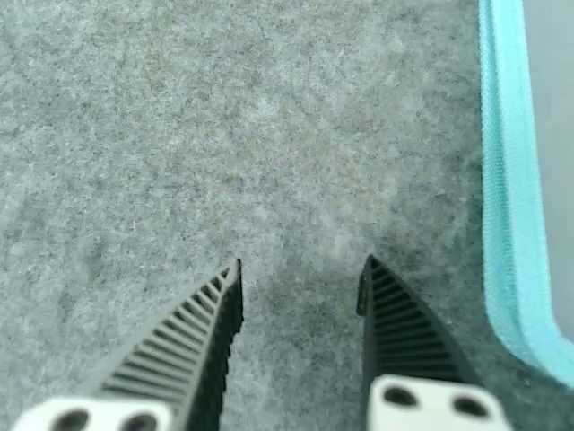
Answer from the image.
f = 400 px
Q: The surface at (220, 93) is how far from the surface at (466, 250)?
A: Somewhere around 0.12 m.
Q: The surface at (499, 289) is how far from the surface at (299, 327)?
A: Somewhere around 0.07 m.
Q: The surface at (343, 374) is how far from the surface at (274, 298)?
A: Somewhere around 0.04 m.
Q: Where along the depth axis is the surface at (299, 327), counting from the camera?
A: It's roughly 0.14 m from the lens.
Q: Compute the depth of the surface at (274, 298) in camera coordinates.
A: Estimated at 0.15 m.
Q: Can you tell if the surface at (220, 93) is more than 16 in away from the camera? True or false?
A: false
